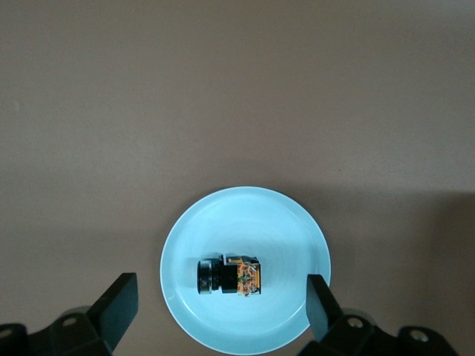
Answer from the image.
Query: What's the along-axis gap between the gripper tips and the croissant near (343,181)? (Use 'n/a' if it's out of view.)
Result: n/a
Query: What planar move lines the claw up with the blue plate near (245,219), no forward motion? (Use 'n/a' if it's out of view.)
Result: 16mm to the right; 5mm up
